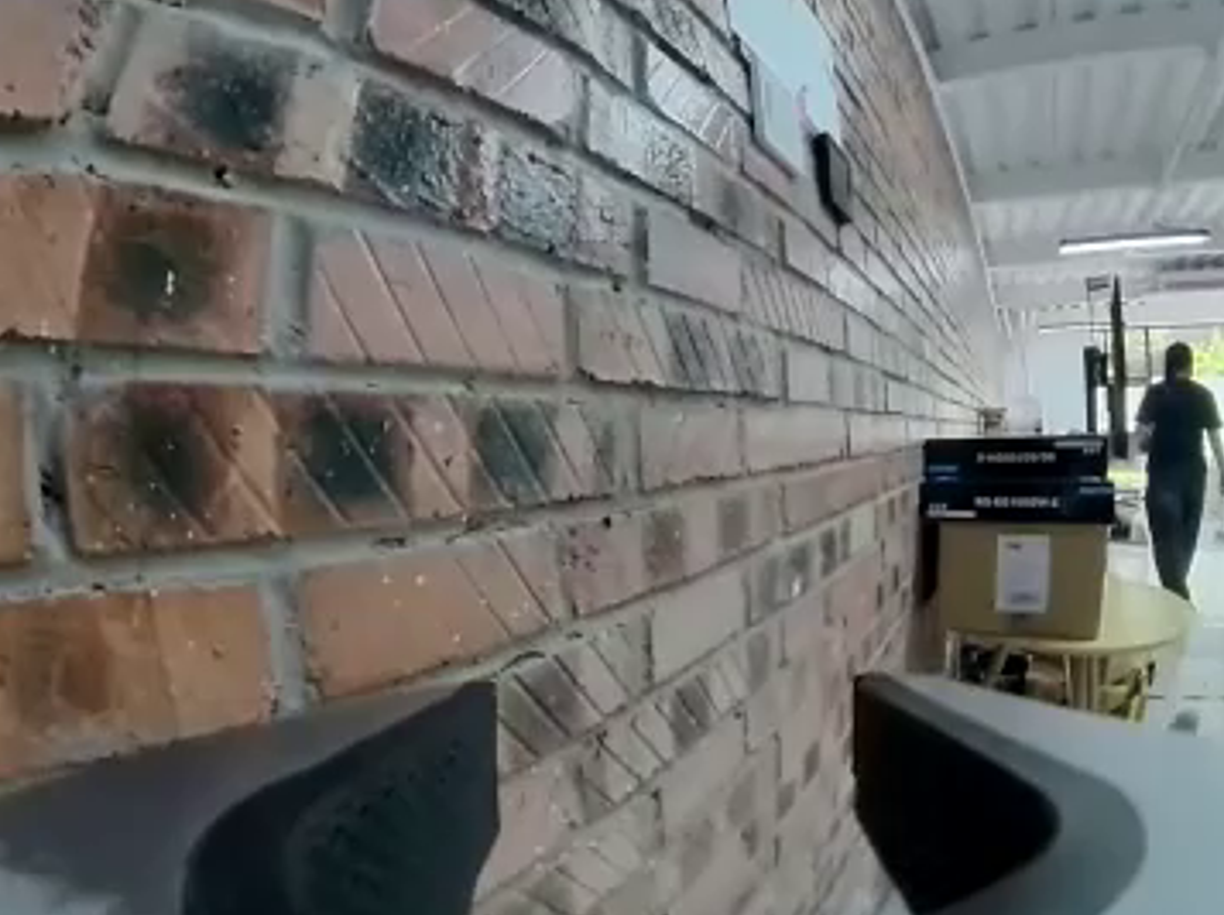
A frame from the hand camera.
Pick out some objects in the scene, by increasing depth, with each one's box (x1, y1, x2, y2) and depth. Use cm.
- black wall-mounted device: [809, 134, 857, 226]; 54.2 cm
- white wall sign: [994, 535, 1053, 613]; 84.3 cm
- black box: [922, 435, 1111, 487]; 86.9 cm
- black box: [919, 473, 1118, 524]; 88.9 cm
- brown cardboard box: [933, 521, 1111, 641]; 89.0 cm

